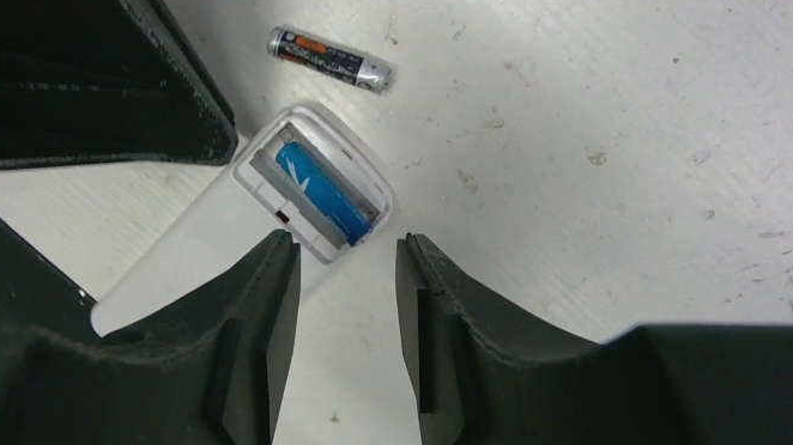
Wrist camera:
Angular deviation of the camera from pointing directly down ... 23°
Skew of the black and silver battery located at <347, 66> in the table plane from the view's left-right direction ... 19°
